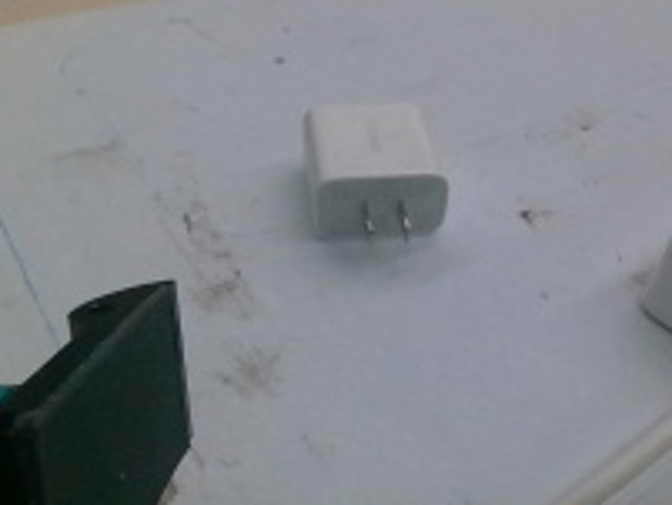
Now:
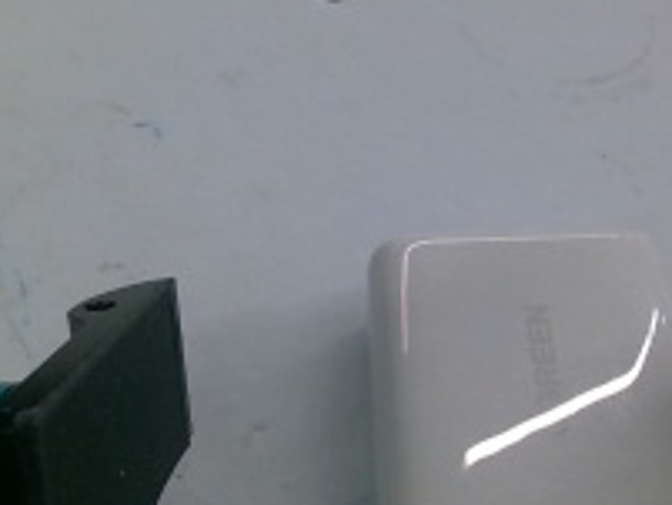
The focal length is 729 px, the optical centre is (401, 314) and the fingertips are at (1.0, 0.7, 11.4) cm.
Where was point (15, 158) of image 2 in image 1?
[128, 119]
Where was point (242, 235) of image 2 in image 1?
[242, 142]
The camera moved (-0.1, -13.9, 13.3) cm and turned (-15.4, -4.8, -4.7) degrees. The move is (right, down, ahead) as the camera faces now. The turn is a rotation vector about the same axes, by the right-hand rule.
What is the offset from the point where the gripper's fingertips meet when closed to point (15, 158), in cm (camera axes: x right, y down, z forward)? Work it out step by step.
Same point in image 1: (128, 119)
Lens distortion: small
With the camera's turn undone = (128, 119) rotated by (15.4, 4.8, 4.7) degrees = (194, -126)
Disparity in y = -126 − 158 = -284 px
Pixels from centre = -126 − 314 = -440 px
Depth = (focal length × move down − pixels from centre × move ahead) / disparity = (729 × (-13.9) − (-440) × 13.3) / (-284) = (-10133.1 − (-5852)) / (-284) = -4281.1 / (-284) = 15.1 cm
Right of the camera = (x − centre x) × depth / focal length = (15 − 401) × 15.1 / 729 = -8.0 cm
Down from the camera = (y − centre y) × depth / focal length = (158 − 314) × 15.1 / 729 = -3.2 cm
Offset = (right, down, depth) − fingertips = (-8.0, -3.2, 15.1) − (1.0, 0.7, 11.4) = (-9.0, -3.9, 3.7) cm
Between the fingers? no
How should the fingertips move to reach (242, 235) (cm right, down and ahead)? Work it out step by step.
Same point in image 1: (242, 142)
Lens distortion: small
With the camera's turn undone = (242, 142) rotated by (15.4, 4.8, 4.7) degrees = (316, -92)
Disparity in y = -92 − 235 = -327 px
Pixels from centre = -92 − 314 = -406 px
Depth = (focal length × move down − pixels from centre × move ahead) / disparity = (729 × (-13.9) − (-406) × 13.3) / (-327) = (-10133.1 − (-5399.8)) / (-327) = -4733.3 / (-327) = 14.5 cm
Right of the camera = (x − centre x) × depth / focal length = (242 − 401) × 14.5 / 729 = -3.2 cm
Down from the camera = (y − centre y) × depth / focal length = (235 − 314) × 14.5 / 729 = -1.6 cm
Offset = (right, down, depth) − fingertips = (-3.2, -1.6, 14.5) − (1.0, 0.7, 11.4) = (-4.2, -2.3, 3.1) cm
Between the fingers? no
